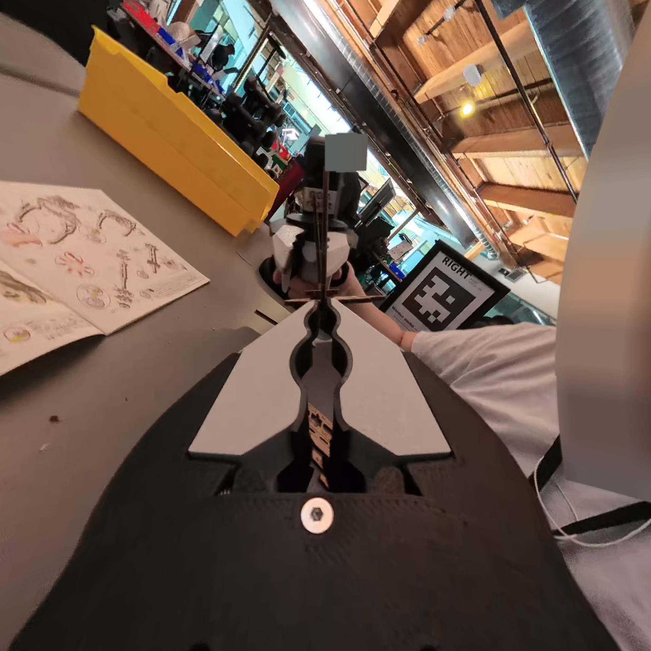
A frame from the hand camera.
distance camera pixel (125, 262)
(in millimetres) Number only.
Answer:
242
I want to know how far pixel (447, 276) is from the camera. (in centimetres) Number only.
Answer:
81.4
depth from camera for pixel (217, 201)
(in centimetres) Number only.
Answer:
45.5
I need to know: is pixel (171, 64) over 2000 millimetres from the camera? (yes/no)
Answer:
Yes.
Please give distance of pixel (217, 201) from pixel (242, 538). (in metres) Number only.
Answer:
0.502
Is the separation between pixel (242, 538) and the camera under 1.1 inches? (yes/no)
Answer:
No.
